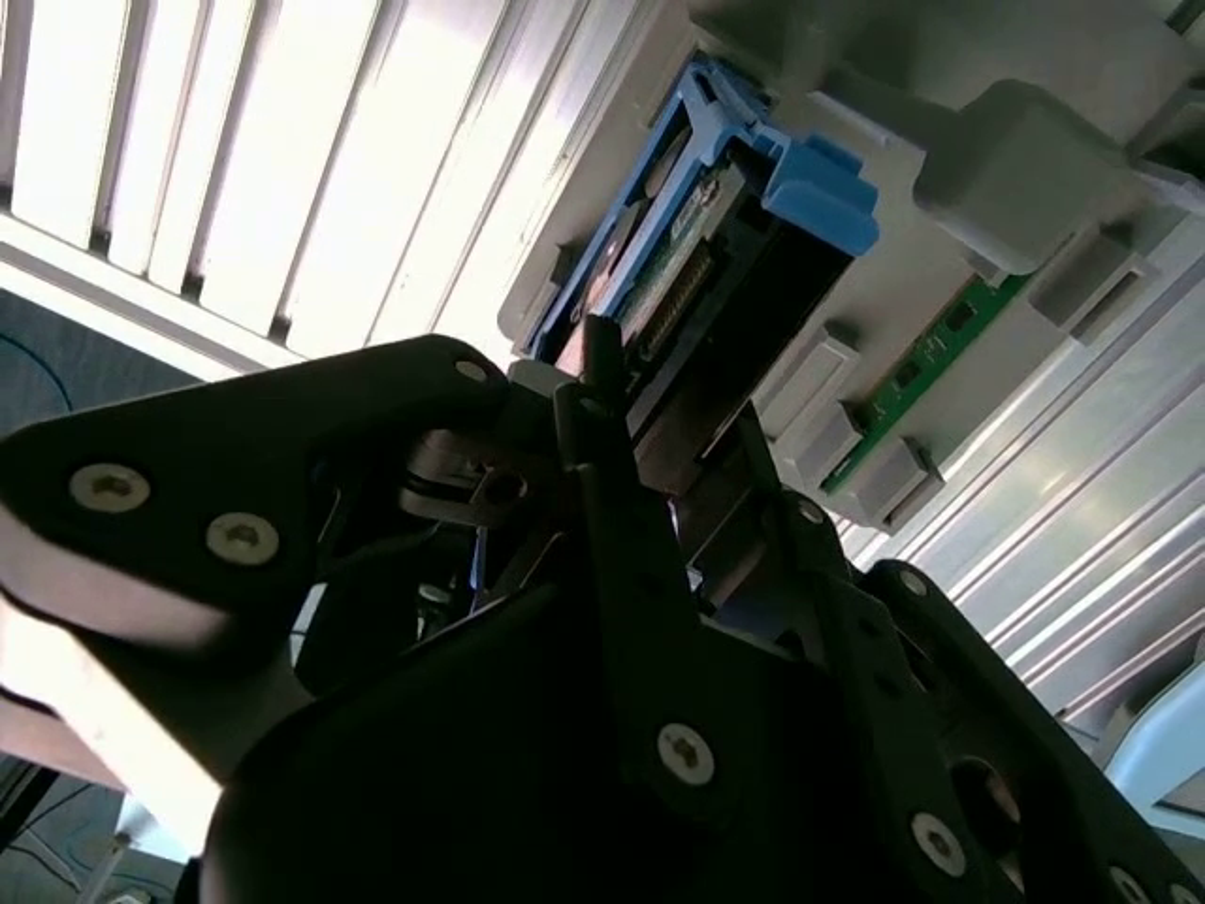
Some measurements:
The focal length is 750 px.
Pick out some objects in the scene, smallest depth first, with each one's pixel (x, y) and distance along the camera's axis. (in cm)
1. light blue plastic object: [814, 185]; 11.2 cm
2. green circuit board: [978, 304]; 28.1 cm
3. light blue plastic object: [1162, 750]; 38.6 cm

